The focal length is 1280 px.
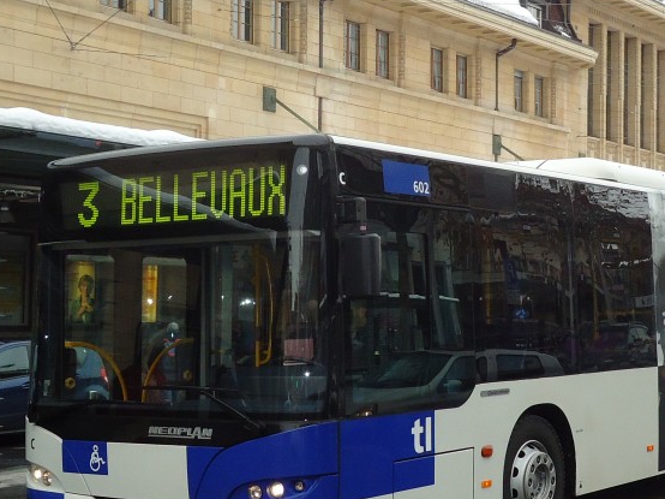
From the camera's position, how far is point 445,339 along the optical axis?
8.58 meters

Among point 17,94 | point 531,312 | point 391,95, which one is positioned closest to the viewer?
point 531,312

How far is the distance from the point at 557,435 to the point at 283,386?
302 cm

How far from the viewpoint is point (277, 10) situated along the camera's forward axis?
29210 mm

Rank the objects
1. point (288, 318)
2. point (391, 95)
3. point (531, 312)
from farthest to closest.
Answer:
point (391, 95) → point (531, 312) → point (288, 318)

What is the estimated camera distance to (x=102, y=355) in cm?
852

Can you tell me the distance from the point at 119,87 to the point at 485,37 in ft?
42.3

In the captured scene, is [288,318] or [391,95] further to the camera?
[391,95]

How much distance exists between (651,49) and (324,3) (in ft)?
62.4

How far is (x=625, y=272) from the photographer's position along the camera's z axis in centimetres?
1078

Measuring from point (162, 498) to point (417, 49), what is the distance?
2560cm

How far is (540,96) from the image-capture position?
38.2m

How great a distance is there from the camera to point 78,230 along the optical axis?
29.1 ft

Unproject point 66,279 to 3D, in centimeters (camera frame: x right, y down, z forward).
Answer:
(-177, 20, 887)

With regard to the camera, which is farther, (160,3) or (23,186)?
(160,3)

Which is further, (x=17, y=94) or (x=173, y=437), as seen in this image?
(x=17, y=94)

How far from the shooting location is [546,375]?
9626mm

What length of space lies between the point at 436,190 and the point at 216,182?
1.54 meters

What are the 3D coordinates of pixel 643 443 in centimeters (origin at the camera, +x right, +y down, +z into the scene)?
(270, 168, 1090)

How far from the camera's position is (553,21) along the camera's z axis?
38.4 metres

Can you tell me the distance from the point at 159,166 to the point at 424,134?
24.7 metres

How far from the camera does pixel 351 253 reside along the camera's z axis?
25.3 feet

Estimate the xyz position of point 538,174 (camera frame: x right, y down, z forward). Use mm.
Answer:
(1588, -577, 9812)
